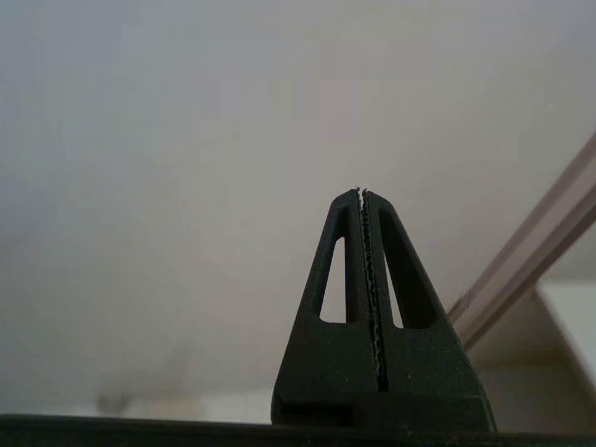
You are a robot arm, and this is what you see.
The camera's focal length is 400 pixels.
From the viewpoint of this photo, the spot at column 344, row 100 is 0.34 m away.
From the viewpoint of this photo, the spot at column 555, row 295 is 0.61 m away.
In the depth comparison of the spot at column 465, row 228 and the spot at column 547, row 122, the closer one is the spot at column 547, row 122.
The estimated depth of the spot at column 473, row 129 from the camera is 0.39 m.
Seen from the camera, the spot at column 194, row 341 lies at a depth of 0.64 m.
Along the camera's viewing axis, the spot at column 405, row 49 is 0.31 m out.
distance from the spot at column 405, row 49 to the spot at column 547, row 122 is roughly 0.20 m
